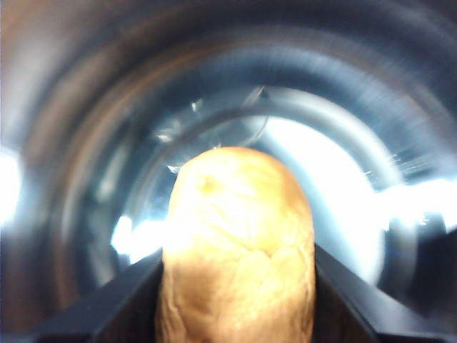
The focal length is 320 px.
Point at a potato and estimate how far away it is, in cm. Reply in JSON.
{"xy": [238, 282], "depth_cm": 9.6}
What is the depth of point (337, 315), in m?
0.082
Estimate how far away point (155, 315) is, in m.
0.096
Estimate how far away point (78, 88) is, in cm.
12.5
